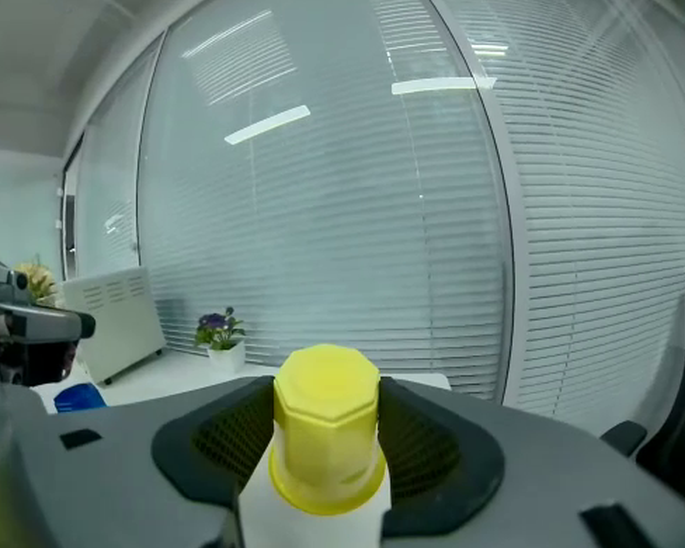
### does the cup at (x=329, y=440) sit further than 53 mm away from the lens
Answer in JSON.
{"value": true}

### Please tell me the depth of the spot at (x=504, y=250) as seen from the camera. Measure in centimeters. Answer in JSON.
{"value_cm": 34.3}

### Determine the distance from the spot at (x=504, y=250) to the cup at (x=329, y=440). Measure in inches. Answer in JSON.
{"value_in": 16.6}

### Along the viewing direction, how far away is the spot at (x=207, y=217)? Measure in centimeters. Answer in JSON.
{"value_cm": 50.1}

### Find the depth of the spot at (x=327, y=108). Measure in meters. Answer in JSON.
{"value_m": 0.398}

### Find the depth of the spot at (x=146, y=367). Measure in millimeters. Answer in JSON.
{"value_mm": 419}

